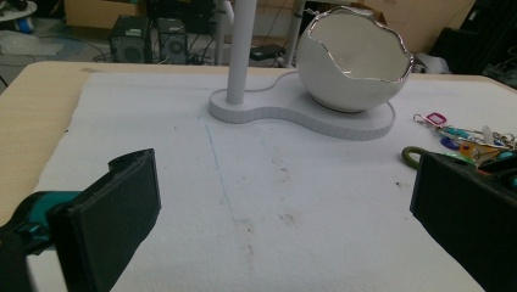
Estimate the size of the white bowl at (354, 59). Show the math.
True size ≈ 12.3 cm
Edges: (307, 29), (393, 95)
Size in the image = √((393 - 307)² + (95 - 29)²) = 108 px
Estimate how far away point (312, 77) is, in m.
0.303
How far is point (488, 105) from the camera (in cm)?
47.4
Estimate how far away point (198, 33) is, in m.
2.603
